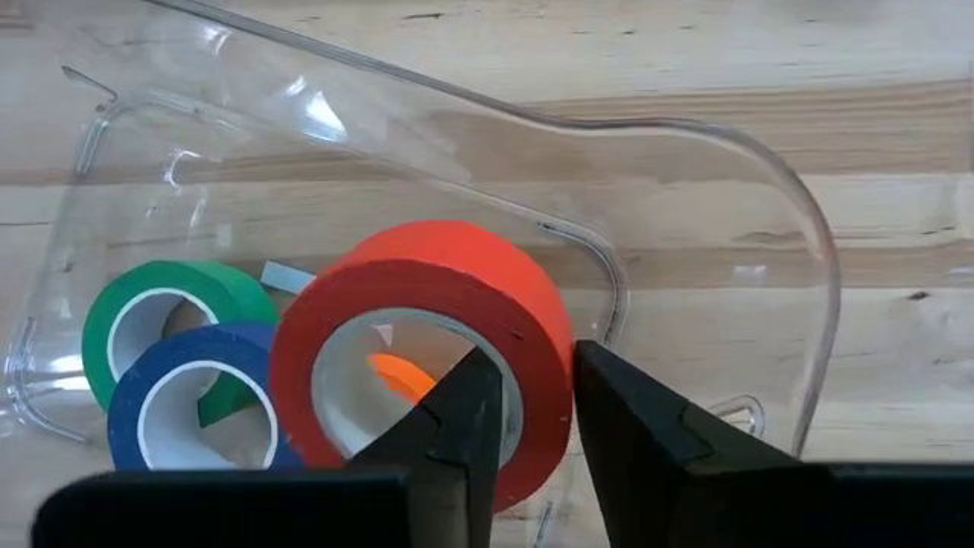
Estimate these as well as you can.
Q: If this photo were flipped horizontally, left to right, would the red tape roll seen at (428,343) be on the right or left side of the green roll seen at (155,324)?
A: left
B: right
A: A
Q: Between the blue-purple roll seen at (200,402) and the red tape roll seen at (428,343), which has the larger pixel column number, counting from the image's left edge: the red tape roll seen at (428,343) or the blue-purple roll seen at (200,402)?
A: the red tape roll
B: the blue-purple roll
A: A
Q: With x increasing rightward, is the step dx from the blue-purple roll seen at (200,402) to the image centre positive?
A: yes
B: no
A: A
